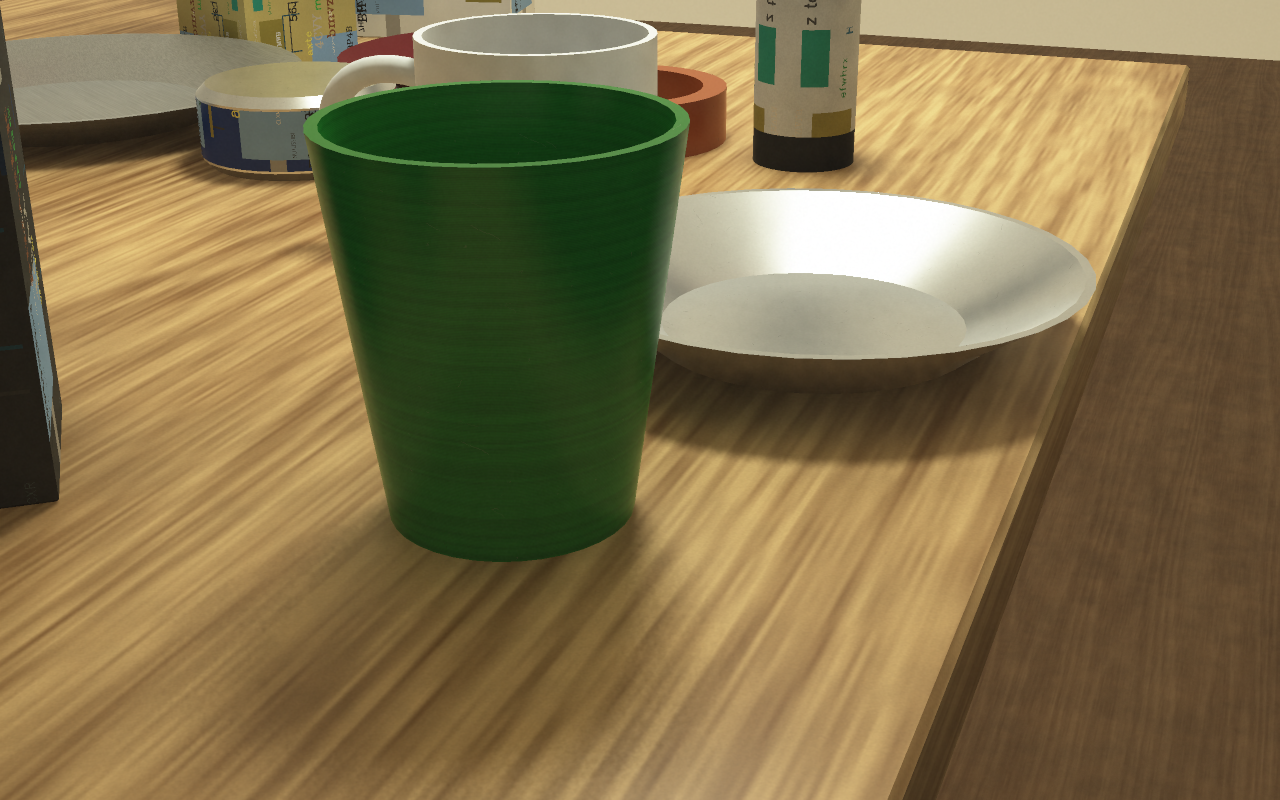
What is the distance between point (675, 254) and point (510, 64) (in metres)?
0.08

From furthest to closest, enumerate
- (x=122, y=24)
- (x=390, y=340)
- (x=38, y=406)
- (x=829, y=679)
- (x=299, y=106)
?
(x=122, y=24) → (x=299, y=106) → (x=38, y=406) → (x=390, y=340) → (x=829, y=679)

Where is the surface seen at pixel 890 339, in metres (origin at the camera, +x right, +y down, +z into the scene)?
(0.075, -0.018, 0.484)

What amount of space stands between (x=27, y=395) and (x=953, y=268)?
11.47 inches

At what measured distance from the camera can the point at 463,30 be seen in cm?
58.9

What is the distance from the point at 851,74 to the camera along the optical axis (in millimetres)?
673

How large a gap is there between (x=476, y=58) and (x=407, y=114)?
14.8cm

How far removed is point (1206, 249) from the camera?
301.8 centimetres

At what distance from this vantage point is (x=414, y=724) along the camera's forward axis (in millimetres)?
305

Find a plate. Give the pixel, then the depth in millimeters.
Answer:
[855, 287], 529 millimeters

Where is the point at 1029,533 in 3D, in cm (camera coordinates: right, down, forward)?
(10.4, 3.6, 42.9)

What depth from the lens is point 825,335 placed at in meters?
0.49

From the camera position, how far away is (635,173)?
0.33 metres

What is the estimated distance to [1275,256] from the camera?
9.767 feet

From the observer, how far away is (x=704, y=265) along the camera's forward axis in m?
0.54

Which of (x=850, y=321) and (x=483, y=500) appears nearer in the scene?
(x=483, y=500)

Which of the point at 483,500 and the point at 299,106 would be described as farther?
the point at 299,106

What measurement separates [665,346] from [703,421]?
0.02 meters
